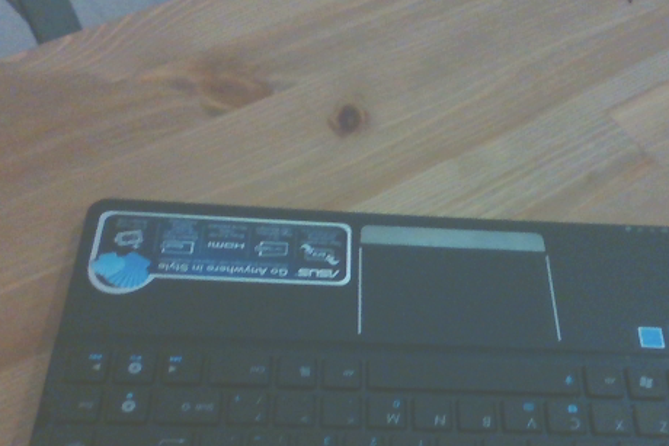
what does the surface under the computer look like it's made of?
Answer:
Light wood with knots
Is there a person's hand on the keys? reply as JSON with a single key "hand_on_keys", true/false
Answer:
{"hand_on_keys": false}
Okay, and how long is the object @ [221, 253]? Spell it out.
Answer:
eleven centimetres
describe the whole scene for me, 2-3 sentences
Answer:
A dark laptop sits upside down relative to the camera on a light wooden surface, with its keyboard at the bottom of the frame and its palm rest above. There is a promotional sticker to the left of the touchpad and a small blue sticker near the right edge. The image is a bit grainy and washed out.
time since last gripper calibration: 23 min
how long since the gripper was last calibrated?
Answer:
23 min
